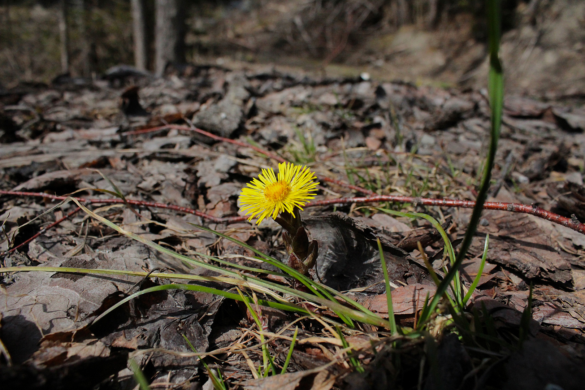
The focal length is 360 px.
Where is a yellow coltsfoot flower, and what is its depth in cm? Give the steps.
Position in the image: (278, 191)
Edge pixels: (240, 208), (315, 176)
Apparent span = √((315 − 240)² + (208 − 176)²) = 82 px
Real span ≈ 2.7 cm
Depth = focal length × real span ÷ apparent span = 360 × 2.7 ÷ 82 = 11.9 cm
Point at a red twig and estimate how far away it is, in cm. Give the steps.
Position in the image: (209, 135)
Edge pixels: (122, 133), (285, 159)
Apparent span = √((285 − 122)² + (159 − 133)²) = 165 px
Real span ≈ 9.5 cm
Depth = focal length × real span ÷ apparent span = 360 × 9.5 ÷ 165 = 20.7 cm
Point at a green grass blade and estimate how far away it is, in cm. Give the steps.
Position in the image: (203, 290)
Edge pixels: (102, 313), (309, 313)
Apparent span = 309 − 102 = 207 px
Real span ≈ 6.1 cm
Depth = focal length × real span ÷ apparent span = 360 × 6.1 ÷ 207 = 10.6 cm
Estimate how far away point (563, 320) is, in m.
0.113
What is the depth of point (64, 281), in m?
0.121
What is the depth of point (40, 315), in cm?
11.1
